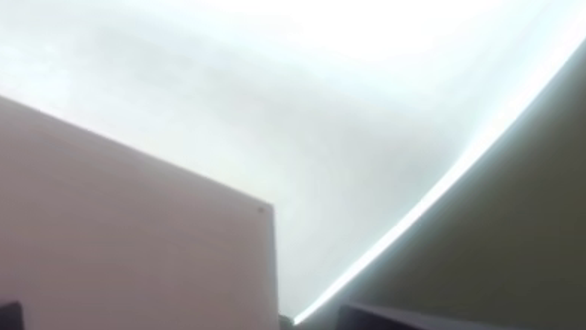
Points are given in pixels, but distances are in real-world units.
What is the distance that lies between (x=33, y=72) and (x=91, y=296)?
381 mm

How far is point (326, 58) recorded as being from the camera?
689 millimetres

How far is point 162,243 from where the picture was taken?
0.542 m

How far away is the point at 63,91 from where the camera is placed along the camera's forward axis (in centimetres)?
68.1

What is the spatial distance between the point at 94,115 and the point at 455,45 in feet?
1.754

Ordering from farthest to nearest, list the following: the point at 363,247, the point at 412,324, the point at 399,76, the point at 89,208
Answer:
1. the point at 363,247
2. the point at 399,76
3. the point at 89,208
4. the point at 412,324

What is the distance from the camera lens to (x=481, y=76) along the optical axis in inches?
28.44

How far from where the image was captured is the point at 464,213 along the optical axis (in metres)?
0.864

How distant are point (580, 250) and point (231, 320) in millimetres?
818

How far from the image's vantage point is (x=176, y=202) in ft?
1.957

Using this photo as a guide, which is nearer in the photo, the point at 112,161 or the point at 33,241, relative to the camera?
the point at 33,241

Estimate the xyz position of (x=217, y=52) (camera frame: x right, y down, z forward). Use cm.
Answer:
(-9.8, -15.1, 67.1)

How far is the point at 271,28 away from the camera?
0.655m

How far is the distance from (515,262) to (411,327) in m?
1.005

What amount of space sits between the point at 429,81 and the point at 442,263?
0.401 m

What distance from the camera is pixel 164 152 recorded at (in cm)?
77.0

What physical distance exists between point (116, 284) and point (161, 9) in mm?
355

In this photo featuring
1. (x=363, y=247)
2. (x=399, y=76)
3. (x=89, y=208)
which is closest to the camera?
(x=89, y=208)

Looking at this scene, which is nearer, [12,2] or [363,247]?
[12,2]

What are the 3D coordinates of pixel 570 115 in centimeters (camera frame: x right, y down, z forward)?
(45.2, -8.2, 73.4)

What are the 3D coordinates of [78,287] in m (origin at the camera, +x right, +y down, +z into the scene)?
(-0.200, 0.117, 0.442)

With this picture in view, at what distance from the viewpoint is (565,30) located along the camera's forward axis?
0.677 metres

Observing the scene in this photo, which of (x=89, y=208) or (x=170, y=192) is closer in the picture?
(x=89, y=208)
